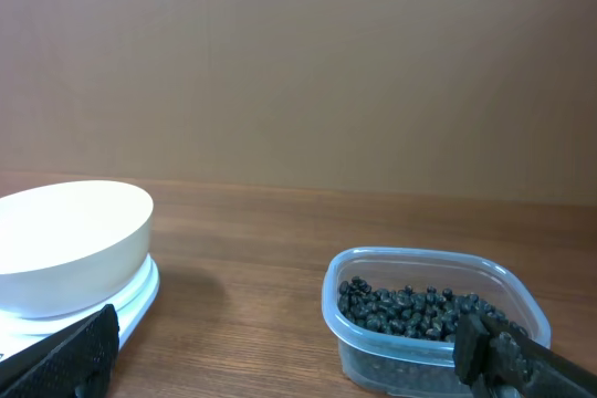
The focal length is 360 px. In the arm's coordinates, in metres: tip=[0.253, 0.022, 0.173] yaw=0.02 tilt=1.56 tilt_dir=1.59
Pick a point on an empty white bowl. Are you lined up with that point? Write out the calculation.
Empty white bowl: at (48, 245)
Going straight down, the gripper lands: below the picture
Gap right in the picture ≈ -0.258 m
Gap up in the picture ≈ 0.244 m
Picture right, in the arm's axes = (cos(yaw), sin(yaw)) = (cos(0.02), sin(0.02)) = (1.000, 0.020)
Picture up, in the arm's axes = (-sin(yaw), cos(yaw)) = (-0.020, 1.000)
Move = gap right × picture right + gap up × picture up = -0.258 × (1.000, 0.020) + 0.244 × (-0.020, 1.000) = (-0.263, 0.239) m
New position = tip + move = (0.253, 0.022) + (-0.263, 0.239) = (-0.010, 0.261) m
Distance to move = √((-0.263)² + 0.239²) = 0.355 m
Lined up (within 0.02 m)? 0.355 ≥ 0.02, so no
